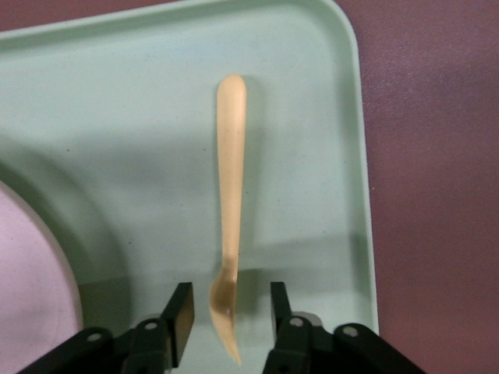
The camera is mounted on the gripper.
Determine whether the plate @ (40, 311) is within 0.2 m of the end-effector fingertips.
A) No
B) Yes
B) Yes
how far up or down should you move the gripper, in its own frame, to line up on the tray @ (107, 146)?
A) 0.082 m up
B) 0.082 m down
A) 0.082 m up
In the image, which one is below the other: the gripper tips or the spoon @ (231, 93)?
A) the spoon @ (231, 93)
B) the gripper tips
B) the gripper tips
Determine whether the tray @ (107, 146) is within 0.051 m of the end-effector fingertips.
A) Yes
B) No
B) No
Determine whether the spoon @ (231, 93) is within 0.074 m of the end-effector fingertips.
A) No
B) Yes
A) No
